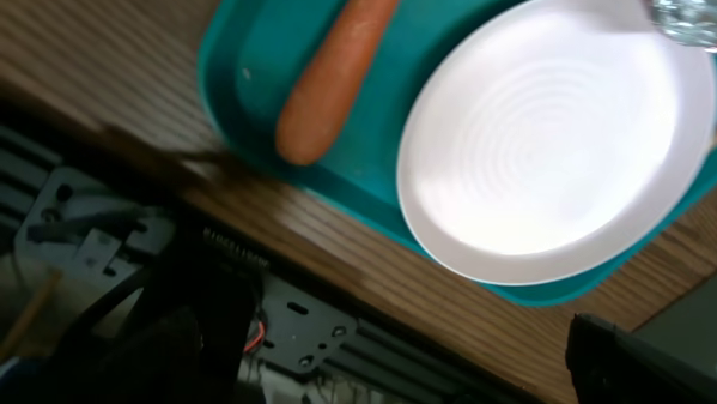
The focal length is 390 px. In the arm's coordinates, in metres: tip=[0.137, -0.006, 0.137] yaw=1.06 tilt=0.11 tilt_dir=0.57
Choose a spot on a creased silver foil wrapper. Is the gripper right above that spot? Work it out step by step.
Creased silver foil wrapper: pixel (709, 4)
Where the gripper would land: (358, 122)
Error right in the image ≈ 0.151 m
Error up in the image ≈ 0.065 m
Image right, in the arm's axes = (cos(yaw), sin(yaw)) = (cos(1.06), sin(1.06)) = (0.489, 0.872)
Image up, in the arm's axes = (-sin(yaw), cos(yaw)) = (-0.872, 0.489)
Move = error right × image right + error up × image up = 0.151 × (0.489, 0.872) + 0.065 × (-0.872, 0.489) = (0.017, 0.163) m
New position = tip + move = (0.137, -0.006) + (0.017, 0.163) = (0.154, 0.157) m
Length of the move = √(0.017² + 0.163²) = 0.164 m
Lined up (within 0.02 m)? 0.164 ≥ 0.02, so no
